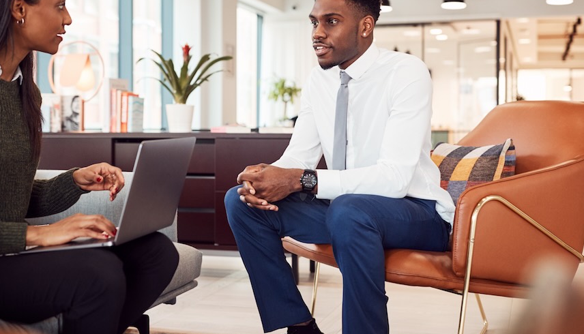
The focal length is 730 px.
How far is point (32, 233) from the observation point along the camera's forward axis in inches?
59.6

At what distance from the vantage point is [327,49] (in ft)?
7.87

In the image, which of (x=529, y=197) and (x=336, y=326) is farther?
(x=336, y=326)

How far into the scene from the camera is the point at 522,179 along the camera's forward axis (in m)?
2.06

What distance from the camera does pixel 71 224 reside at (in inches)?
60.5

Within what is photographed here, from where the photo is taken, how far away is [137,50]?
8248mm

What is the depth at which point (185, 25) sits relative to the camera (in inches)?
348

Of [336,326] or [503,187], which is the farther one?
[336,326]

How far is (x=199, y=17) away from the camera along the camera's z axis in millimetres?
8819

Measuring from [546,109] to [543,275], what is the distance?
2288 millimetres

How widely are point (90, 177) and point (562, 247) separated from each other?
1321mm

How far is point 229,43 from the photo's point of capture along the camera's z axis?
9224 millimetres

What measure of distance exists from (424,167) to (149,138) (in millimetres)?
2011

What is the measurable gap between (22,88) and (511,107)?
1.74 m

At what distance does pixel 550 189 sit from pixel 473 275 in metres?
0.33

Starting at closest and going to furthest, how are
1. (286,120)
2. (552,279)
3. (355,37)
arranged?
(552,279)
(355,37)
(286,120)

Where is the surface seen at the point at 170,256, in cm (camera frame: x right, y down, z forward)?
(-32, 24, 192)

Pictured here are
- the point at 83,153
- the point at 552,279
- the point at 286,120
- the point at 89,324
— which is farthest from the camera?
the point at 286,120

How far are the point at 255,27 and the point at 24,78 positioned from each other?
9.99 m

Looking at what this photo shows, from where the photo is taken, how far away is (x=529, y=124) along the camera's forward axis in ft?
8.46

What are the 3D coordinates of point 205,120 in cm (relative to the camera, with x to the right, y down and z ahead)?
(-107, -57, 901)

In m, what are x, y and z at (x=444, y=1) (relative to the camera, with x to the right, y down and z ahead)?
(2.17, -2.36, 10.42)

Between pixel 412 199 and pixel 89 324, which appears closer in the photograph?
pixel 89 324
